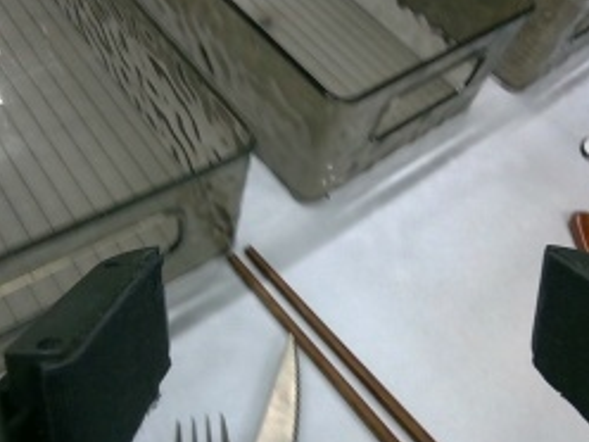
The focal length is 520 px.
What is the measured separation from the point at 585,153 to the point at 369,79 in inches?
5.92

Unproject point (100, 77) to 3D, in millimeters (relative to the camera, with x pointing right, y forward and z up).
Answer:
(-109, 296, 81)

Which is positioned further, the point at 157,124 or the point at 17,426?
the point at 157,124

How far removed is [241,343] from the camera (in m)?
0.228

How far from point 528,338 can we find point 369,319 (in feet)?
0.273

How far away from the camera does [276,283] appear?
0.802ft

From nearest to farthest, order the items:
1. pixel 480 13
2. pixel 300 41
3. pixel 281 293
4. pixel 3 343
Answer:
pixel 3 343, pixel 281 293, pixel 480 13, pixel 300 41

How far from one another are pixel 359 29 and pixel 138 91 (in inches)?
6.58

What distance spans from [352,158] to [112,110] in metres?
0.133

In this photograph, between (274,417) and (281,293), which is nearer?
(274,417)

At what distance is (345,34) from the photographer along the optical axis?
355mm

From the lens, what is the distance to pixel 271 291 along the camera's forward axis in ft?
0.804

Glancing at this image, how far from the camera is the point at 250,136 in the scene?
0.633 feet

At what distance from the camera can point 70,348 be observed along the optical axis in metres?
0.066

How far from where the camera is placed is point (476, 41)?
0.252 metres

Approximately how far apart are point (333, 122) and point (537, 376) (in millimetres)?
157

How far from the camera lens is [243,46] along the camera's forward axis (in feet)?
0.800

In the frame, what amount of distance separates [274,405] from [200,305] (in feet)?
0.187

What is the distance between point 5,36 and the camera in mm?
300

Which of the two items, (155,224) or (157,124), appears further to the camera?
(157,124)

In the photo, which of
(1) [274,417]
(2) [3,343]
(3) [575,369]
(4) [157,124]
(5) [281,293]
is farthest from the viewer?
(4) [157,124]

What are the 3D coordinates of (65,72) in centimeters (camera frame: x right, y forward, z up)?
(-12.8, 29.4, 8.3)

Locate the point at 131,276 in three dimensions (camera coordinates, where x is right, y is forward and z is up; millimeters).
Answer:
(-27, 85, -9)
